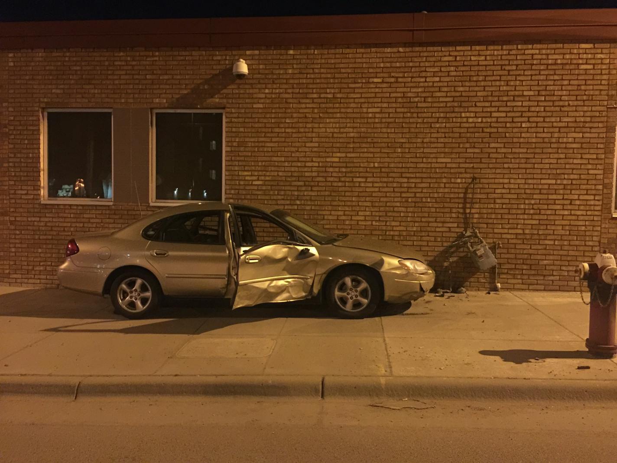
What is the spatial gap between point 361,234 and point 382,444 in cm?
519

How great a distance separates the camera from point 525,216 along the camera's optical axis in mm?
8656

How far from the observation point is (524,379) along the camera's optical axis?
5012 millimetres

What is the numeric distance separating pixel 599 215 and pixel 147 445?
766 cm

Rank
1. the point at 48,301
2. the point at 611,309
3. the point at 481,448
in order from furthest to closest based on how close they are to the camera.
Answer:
the point at 48,301, the point at 611,309, the point at 481,448

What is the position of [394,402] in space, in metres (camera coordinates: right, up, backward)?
(0.79, -1.57, -4.85)

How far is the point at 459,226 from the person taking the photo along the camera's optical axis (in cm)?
878

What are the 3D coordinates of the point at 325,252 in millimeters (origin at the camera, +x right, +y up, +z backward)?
(224, -277, -7074)

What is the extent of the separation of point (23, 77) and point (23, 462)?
779 cm

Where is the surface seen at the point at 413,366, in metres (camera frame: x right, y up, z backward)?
(1.07, -1.37, -5.35)

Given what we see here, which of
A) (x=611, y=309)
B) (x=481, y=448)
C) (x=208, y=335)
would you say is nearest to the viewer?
(x=481, y=448)

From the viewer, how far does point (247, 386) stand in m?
5.02

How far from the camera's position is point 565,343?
6059 millimetres

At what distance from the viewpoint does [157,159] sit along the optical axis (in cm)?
949

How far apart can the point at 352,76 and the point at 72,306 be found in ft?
19.1

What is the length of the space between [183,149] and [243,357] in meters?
4.96

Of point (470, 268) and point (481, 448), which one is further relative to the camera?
point (470, 268)

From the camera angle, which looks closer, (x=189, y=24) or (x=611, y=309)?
(x=611, y=309)

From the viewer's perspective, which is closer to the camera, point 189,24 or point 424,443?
point 424,443

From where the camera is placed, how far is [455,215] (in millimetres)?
8781

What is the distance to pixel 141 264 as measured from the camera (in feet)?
23.5

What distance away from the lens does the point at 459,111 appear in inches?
341

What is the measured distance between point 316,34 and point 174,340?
5.53 meters
